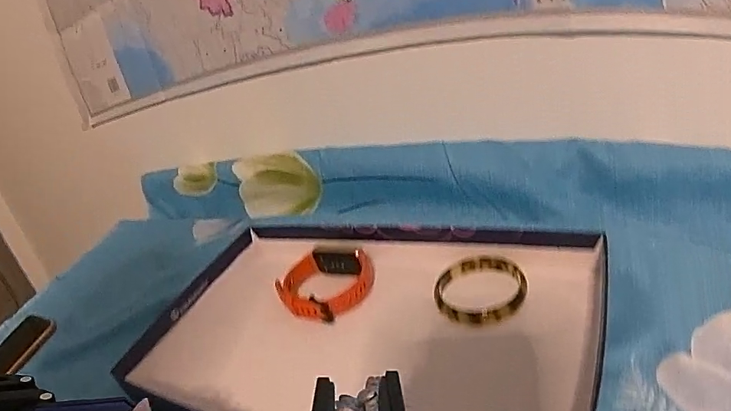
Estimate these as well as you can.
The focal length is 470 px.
The phone at (33,331) lies at roughly 16.9 inches from the camera.
In camera coordinates, the orange watch at (356,265) has a depth of 13.7 inches.
A gripper closing on the orange watch at (356,265) needs an opening of about 2.7 inches.
